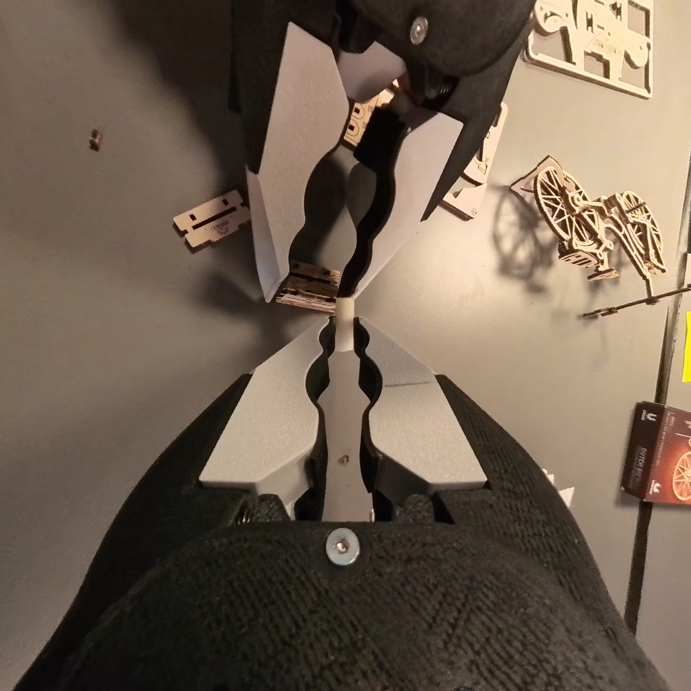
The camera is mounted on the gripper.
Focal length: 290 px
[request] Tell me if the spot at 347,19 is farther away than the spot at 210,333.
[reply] no
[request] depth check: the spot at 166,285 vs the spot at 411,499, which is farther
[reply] spot at 166,285
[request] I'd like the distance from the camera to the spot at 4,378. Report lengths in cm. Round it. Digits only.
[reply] 13
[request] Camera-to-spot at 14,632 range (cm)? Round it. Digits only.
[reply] 13
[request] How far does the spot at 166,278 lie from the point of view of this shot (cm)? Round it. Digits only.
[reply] 14
